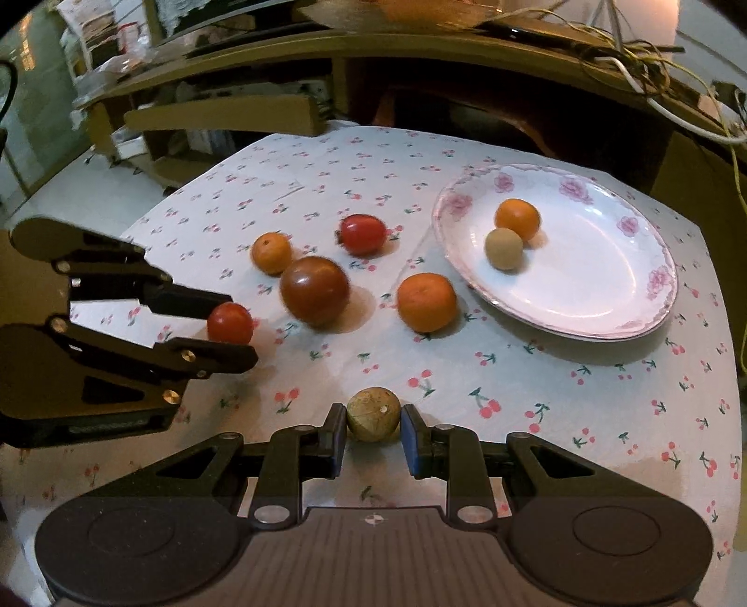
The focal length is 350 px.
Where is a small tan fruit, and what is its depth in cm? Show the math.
Pixel: (373, 412)
Edges: (374, 386), (374, 442)
Span in the image = 442 - 386 = 56 px
Real span ≈ 2.2 cm
Distance = focal length × real span / span in the image = 350 × 2.2 / 56 = 13.8 cm
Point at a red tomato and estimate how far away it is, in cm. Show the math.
Pixel: (362, 233)
Edges: (338, 229), (386, 241)
Span in the image = √((386 - 338)² + (241 - 229)²) = 49 px
Real span ≈ 3.4 cm
Distance = focal length × real span / span in the image = 350 × 3.4 / 49 = 24.3 cm
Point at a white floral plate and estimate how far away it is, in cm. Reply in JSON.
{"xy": [606, 290], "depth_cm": 19.5}
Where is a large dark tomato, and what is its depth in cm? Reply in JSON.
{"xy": [314, 290], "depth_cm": 18.9}
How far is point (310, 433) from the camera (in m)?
0.097
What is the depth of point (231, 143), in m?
0.619
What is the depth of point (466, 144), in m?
0.339
